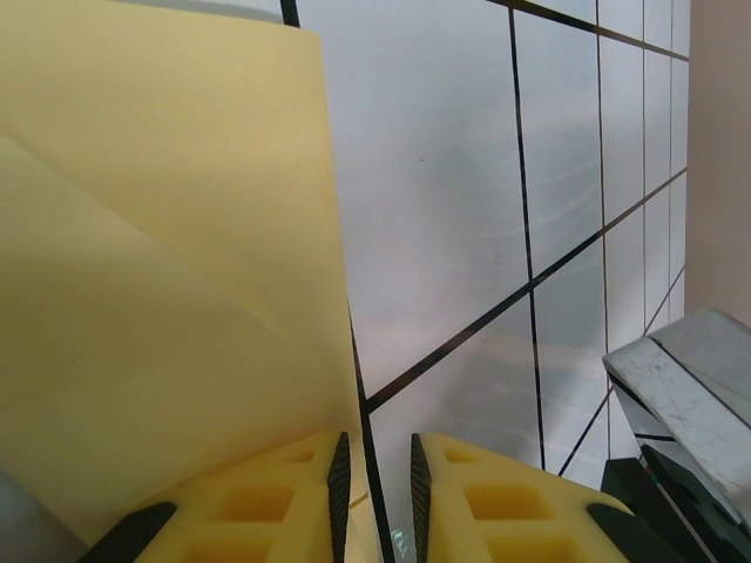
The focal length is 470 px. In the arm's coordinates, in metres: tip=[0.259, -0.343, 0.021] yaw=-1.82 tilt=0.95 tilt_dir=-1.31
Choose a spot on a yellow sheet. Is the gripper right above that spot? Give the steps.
Yellow sheet: pixel (176, 339)
Going straight down, the gripper lands at: (337, 438)
Gap right in the image ≈ -0.037 m
Gap up in the image ≈ 0.027 m
Image right, in the arm's axes = (cos(yaw), sin(yaw)) = (cos(-1.82), sin(-1.82)) = (-0.247, -0.969)
Image up, in the arm's axes = (-sin(yaw), cos(yaw)) = (0.969, -0.247)
Move = gap right × image right + gap up × image up = -0.037 × (-0.247, -0.969) + 0.027 × (0.969, -0.247) = (0.035, 0.029) m
Target = tip + move = (0.259, -0.343) + (0.035, 0.029) = (0.294, -0.314) m
Distance to move = √(0.035² + 0.029²) = 0.045 m
Lined up (within 0.02 m)? 0.045 ≥ 0.02, so no
